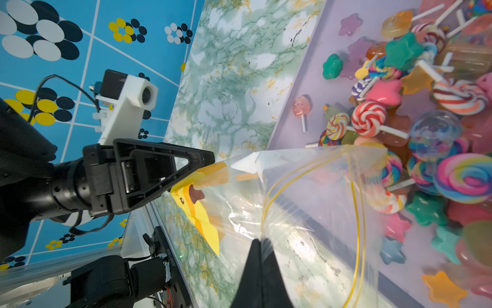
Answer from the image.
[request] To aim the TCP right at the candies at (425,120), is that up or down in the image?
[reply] Up.
